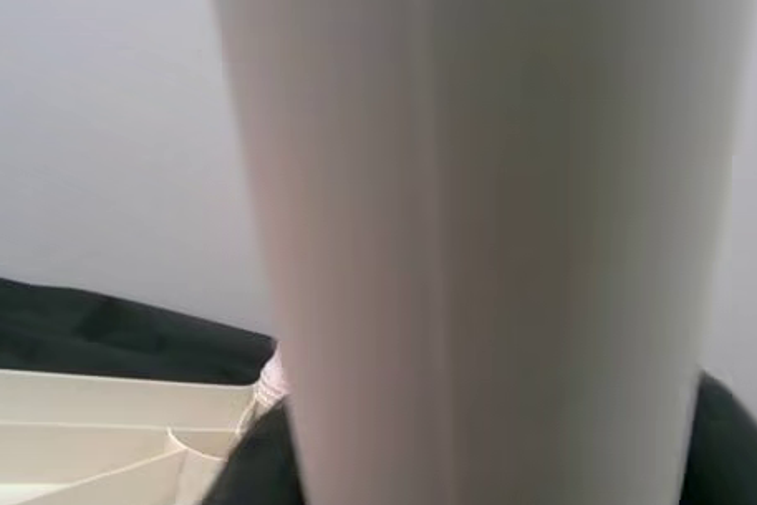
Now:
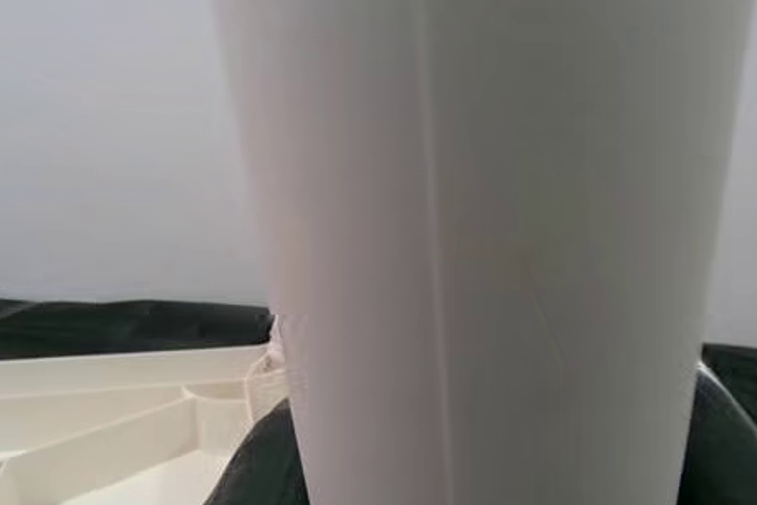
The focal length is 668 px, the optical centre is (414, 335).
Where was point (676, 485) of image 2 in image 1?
on the gripper
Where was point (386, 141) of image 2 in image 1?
out of view
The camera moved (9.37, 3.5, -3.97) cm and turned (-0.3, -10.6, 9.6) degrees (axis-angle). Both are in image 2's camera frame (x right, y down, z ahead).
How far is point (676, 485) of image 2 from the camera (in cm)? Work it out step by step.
In image 1: it moves with the camera, so can't triangulate
Estimated depth ~ 6.1 cm
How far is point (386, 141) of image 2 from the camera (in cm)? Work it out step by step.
In image 1: out of view, so can't triangulate
Estimated depth ~ 5.1 cm
